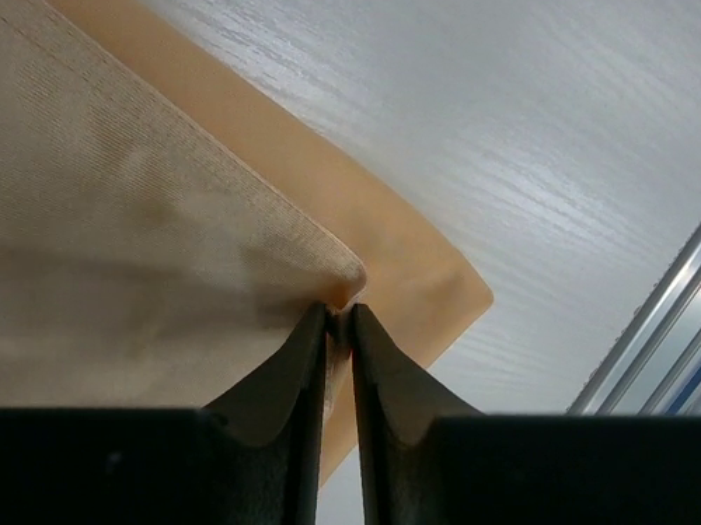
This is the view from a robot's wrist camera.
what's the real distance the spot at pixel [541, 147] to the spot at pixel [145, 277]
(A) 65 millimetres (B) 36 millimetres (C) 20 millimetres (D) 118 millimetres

D

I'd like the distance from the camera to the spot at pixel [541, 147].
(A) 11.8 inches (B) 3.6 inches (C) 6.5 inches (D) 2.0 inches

C

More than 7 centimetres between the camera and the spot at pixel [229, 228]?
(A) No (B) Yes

B

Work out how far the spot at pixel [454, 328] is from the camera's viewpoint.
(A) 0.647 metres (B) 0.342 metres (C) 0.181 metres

C

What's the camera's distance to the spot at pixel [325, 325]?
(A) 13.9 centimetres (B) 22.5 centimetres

A

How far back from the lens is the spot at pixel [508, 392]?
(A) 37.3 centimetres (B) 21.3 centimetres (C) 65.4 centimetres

B

